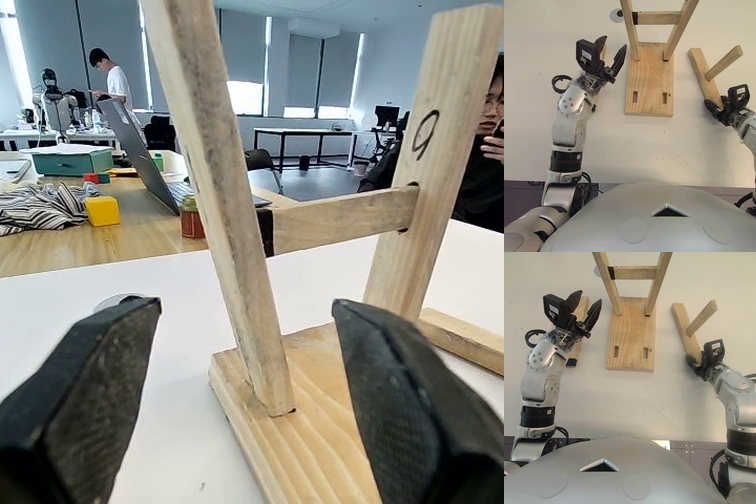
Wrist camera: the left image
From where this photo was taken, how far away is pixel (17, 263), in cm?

40 cm

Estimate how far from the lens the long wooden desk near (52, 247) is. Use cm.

46 cm

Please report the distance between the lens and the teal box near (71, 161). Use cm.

93 cm

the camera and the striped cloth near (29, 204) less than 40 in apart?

yes

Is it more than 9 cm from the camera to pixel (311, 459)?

yes

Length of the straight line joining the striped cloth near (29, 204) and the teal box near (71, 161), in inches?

18 in

